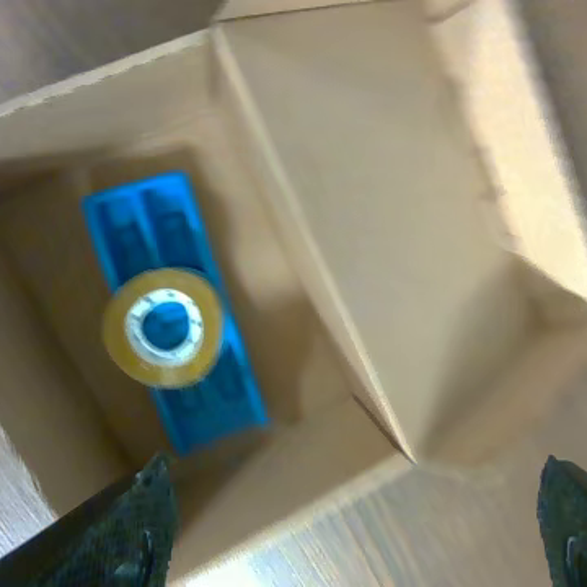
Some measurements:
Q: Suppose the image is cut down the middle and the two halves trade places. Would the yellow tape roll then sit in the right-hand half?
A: yes
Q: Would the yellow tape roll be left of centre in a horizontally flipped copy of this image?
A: no
